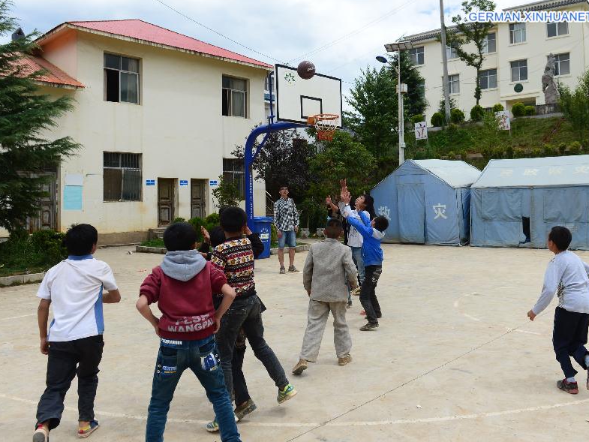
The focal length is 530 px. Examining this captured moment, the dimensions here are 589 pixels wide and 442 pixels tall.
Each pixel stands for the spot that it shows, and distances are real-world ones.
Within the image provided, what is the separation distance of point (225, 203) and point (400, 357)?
47.7 ft

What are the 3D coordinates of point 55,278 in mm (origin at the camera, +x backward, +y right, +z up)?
(-3778, -1691, -404)

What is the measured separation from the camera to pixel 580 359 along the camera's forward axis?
4.49 meters

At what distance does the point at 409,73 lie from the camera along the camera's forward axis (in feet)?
126

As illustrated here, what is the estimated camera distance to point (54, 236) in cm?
1301

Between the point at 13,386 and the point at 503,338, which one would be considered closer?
the point at 13,386

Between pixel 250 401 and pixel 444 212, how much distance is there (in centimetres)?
1472

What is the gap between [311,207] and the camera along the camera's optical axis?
2040 centimetres

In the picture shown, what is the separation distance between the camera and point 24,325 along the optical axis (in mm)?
7401

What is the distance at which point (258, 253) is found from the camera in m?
4.39

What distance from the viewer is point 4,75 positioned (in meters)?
12.5

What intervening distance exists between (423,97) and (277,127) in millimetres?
30038

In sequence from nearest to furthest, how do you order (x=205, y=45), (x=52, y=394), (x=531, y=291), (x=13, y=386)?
1. (x=52, y=394)
2. (x=13, y=386)
3. (x=531, y=291)
4. (x=205, y=45)

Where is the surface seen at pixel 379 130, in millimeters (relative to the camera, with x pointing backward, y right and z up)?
(-24731, 3948, 4226)

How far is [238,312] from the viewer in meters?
4.07

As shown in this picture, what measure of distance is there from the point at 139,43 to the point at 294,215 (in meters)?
11.5

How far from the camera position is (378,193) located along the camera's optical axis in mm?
19482

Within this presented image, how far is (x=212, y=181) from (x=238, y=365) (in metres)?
18.2

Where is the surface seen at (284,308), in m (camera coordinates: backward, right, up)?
(-8.19, -0.15, -1.35)

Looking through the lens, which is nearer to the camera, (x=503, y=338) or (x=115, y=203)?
(x=503, y=338)

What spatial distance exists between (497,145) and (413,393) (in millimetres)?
26387

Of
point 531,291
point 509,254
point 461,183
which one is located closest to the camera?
point 531,291
